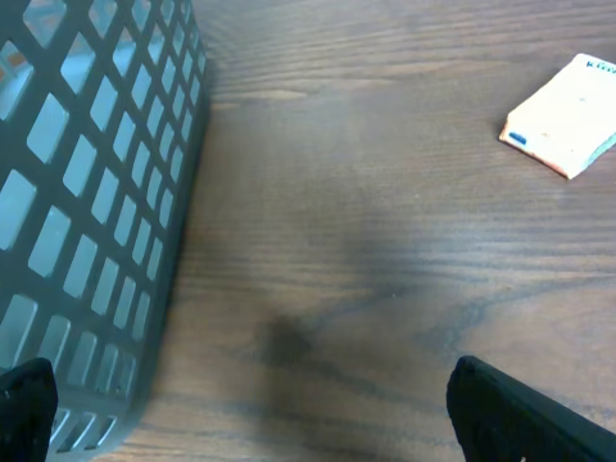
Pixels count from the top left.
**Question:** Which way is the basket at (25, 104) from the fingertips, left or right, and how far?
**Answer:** Left: 75 millimetres.

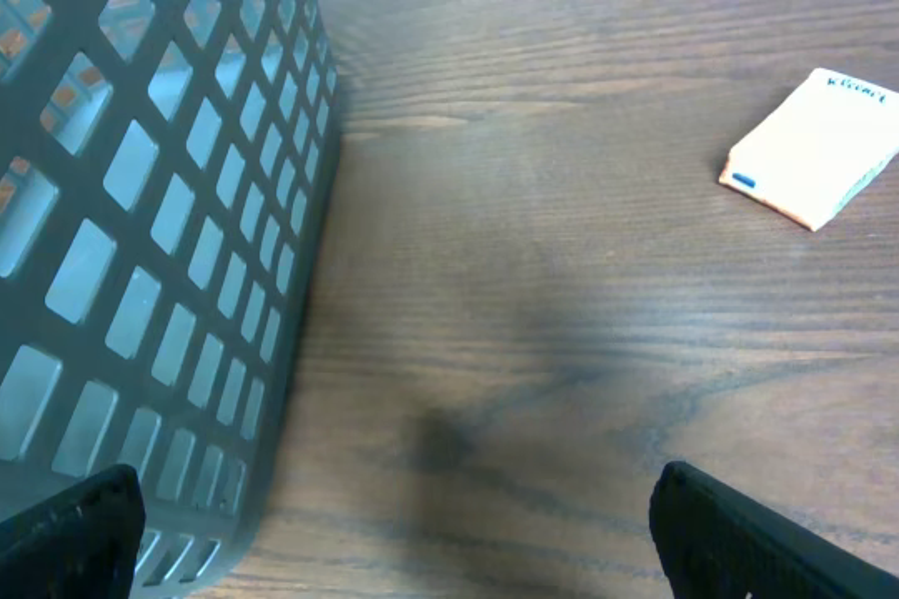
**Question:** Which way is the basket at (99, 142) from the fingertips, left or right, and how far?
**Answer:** Left: 75 millimetres.

